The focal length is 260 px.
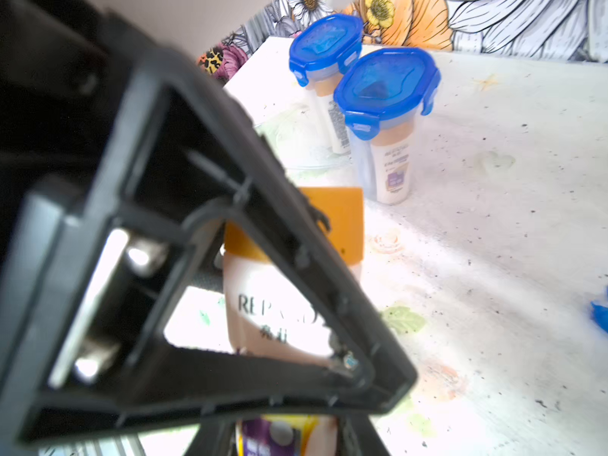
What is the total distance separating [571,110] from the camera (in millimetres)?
337

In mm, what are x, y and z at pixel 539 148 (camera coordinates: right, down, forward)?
(274, -86, 327)

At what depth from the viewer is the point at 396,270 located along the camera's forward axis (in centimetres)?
30.7

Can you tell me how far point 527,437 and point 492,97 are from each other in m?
0.369

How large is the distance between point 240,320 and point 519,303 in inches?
11.68

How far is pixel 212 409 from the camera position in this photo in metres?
0.057

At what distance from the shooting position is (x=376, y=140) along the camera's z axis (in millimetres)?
272

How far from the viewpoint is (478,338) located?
0.843ft

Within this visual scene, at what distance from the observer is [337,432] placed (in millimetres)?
78

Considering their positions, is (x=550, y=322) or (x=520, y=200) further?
(x=520, y=200)

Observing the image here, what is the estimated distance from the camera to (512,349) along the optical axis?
0.247 m

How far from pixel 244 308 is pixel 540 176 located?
1.231ft

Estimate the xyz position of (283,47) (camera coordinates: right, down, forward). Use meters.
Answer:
(-0.051, -0.391, 0.609)

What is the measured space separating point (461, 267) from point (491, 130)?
0.603 ft

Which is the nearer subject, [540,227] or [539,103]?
[540,227]

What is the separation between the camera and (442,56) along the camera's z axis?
0.440 meters

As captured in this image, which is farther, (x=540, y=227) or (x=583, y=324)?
(x=540, y=227)

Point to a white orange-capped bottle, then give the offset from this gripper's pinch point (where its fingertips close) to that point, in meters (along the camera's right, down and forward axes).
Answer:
[341,220], offset (0.017, -0.056, -0.021)
